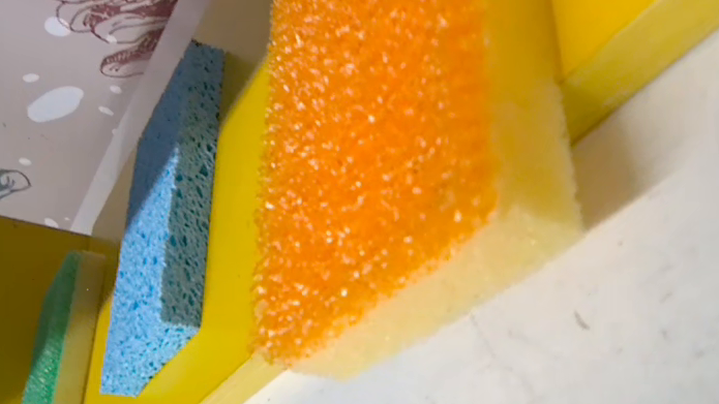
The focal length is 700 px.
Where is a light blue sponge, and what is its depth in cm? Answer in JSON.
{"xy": [160, 267], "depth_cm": 23.9}
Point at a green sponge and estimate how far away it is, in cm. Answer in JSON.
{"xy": [57, 383], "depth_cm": 37.3}
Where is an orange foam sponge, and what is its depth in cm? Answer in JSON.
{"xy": [416, 163], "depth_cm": 10.5}
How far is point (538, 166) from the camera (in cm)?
10.0
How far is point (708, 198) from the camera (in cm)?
9.9
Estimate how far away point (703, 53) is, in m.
0.105
